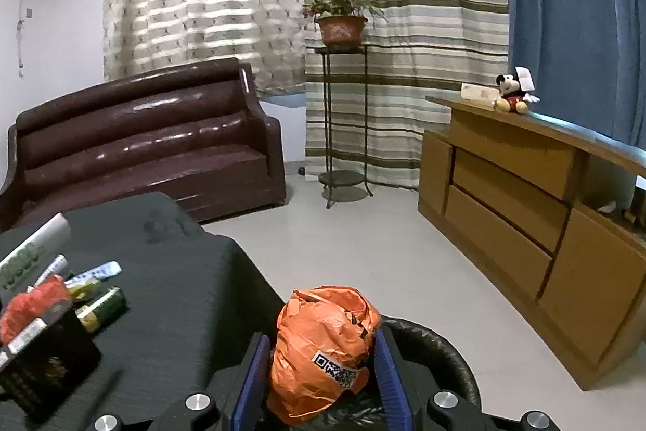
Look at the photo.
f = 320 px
If a hand at the photo's centre retreats from the plush toy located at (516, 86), does it go right or left? Return JSON.
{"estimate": "left"}
Would the plush toy be in the half of this photo touching the neighbouring image if the neighbour went on the right? Return JSON.
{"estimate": "yes"}
Would tapping the dark box located at (60, 361) from the right move it closer to the middle of the image? Return JSON.
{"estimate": "no"}
Hooking the dark box located at (60, 361) and towing it leftward across the picture would take it which way, away from the centre or toward the centre? Return JSON.
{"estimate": "away from the centre"}
